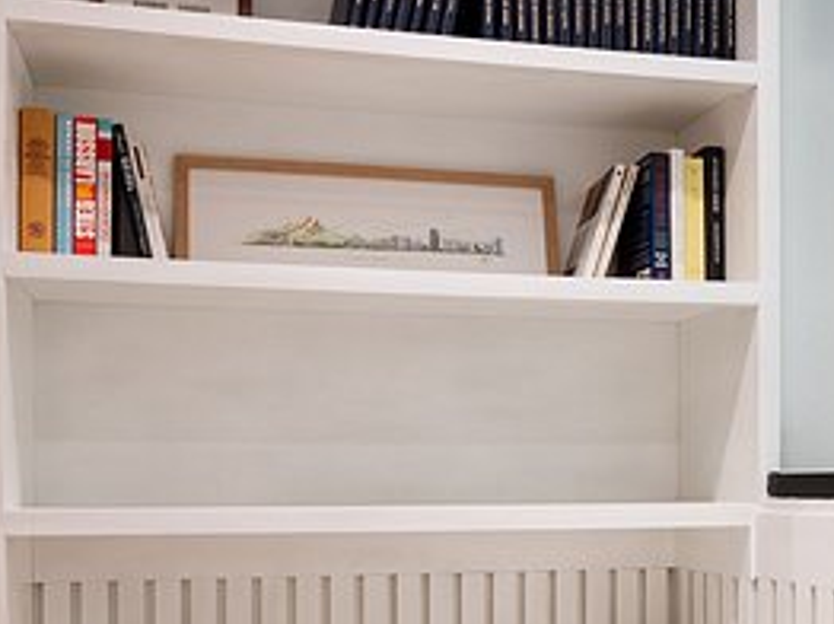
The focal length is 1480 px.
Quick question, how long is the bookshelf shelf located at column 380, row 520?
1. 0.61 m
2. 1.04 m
2
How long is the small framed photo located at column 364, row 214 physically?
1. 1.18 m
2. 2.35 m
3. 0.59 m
3
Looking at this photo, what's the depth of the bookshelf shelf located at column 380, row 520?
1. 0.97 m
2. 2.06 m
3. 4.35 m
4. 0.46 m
2
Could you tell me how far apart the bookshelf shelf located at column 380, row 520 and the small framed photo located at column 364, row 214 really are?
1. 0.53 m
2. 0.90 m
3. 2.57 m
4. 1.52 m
1
